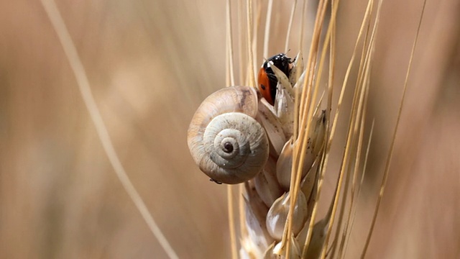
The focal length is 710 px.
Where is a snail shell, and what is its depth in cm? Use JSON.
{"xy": [228, 136], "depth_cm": 9.5}
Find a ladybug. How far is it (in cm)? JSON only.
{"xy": [270, 75], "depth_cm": 10.2}
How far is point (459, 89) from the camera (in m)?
0.122
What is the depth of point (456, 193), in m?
0.125
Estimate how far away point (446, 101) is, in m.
0.124
